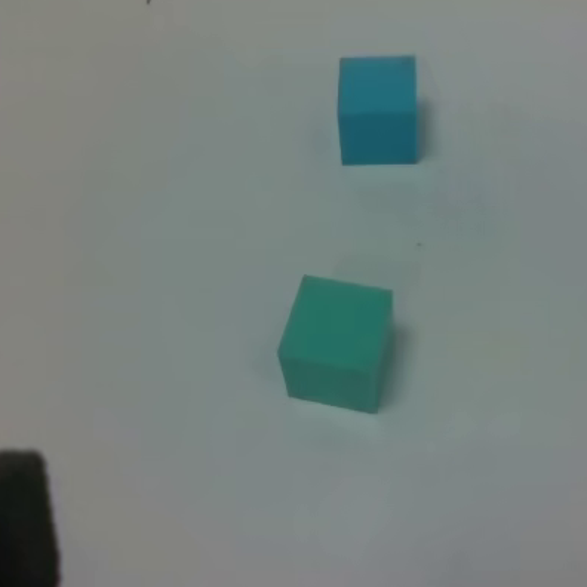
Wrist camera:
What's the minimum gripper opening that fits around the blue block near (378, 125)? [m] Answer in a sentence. The blue block near (378, 125) is roughly 0.04 meters across.
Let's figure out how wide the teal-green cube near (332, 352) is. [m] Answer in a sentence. Measured across, the teal-green cube near (332, 352) comes to 0.04 meters.
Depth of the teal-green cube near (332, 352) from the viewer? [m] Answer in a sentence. The teal-green cube near (332, 352) lies at roughly 0.36 meters from the camera.
